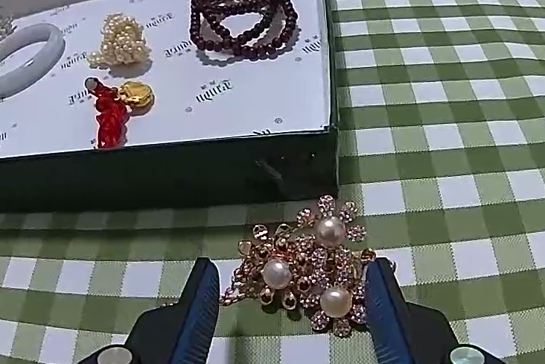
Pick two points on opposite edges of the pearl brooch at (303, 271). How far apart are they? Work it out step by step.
Actual size: about 4.1 cm
Opposite edges: (291, 318), (325, 195)
Size in pixels = sqrt((325 - 291)^2 + (318 - 195)^2) = 128 px
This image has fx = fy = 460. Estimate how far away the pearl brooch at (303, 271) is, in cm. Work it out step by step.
Distance = focal length * actual size / size in pixels = 460 * 4.1 / 128 = 14.7 cm
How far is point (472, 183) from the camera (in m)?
0.166
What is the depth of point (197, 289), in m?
0.103
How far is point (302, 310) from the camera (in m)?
0.141
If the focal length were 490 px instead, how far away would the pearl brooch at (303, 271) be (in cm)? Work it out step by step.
Distance = focal length * actual size / size in pixels = 490 * 4.1 / 128 = 15.7 cm
